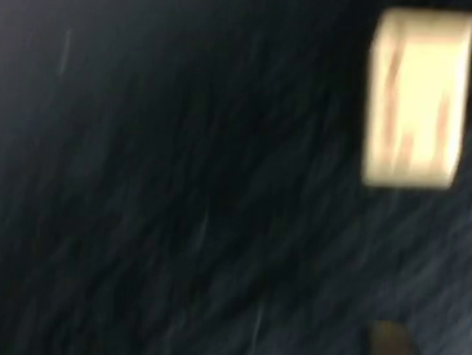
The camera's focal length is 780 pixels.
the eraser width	0.9 inches
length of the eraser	1.7 inches
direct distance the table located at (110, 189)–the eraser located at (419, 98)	3.2 inches
